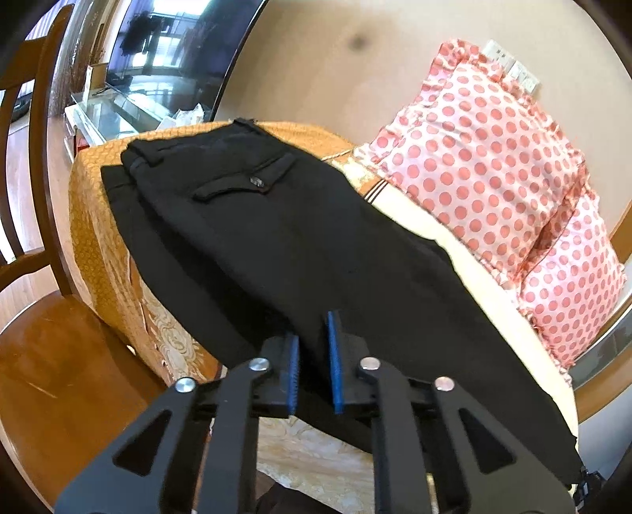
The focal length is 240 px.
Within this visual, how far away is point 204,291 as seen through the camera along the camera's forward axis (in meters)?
0.118

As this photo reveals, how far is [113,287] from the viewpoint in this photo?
0.209 metres

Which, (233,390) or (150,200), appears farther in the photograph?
(150,200)

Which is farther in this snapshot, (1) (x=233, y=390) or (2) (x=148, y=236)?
(2) (x=148, y=236)

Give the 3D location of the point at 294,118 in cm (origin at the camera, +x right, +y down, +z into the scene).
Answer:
(-6.5, -43.3, 66.0)

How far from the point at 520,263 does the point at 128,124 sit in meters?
1.623

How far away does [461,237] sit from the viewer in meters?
0.457

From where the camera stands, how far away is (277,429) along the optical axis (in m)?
0.124

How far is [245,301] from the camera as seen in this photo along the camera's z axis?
0.392 ft

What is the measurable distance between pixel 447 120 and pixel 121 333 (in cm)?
77.8

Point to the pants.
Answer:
(300, 237)

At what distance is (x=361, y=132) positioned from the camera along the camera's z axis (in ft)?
1.977

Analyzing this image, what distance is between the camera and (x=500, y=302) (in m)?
0.373

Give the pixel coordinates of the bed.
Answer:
[99, 222]

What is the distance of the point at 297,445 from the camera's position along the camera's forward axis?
12.4 cm

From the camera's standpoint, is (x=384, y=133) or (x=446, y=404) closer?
(x=446, y=404)

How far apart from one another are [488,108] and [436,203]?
274 mm

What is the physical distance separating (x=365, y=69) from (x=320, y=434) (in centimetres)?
74.8

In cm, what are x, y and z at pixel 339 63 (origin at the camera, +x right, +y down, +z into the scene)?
(6.7, -55.8, 52.5)
